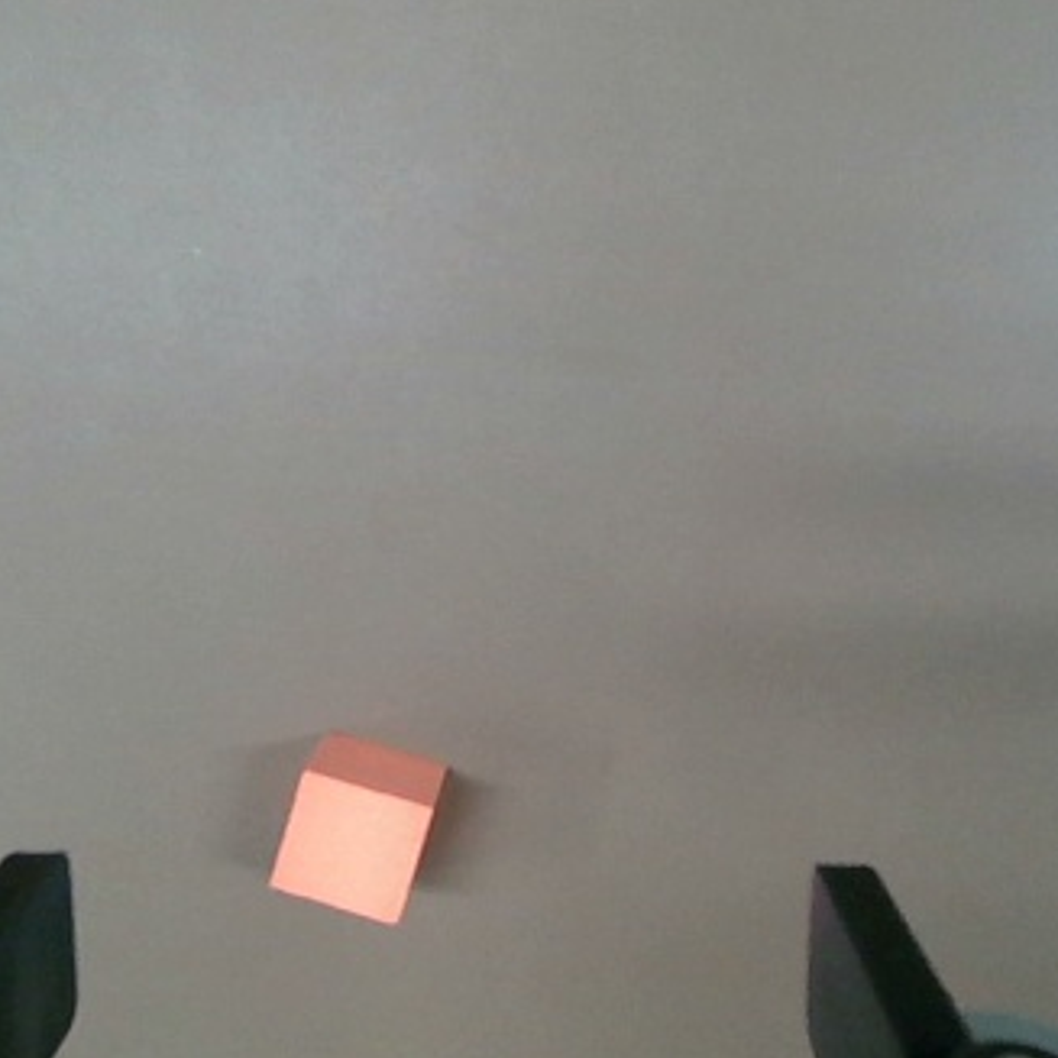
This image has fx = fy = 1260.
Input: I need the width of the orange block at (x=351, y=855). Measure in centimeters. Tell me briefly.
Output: Width-wise, the orange block at (x=351, y=855) comes in at 6.2 cm.
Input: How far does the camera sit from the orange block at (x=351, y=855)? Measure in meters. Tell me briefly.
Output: The camera sees the orange block at (x=351, y=855) at a depth of 0.583 m.
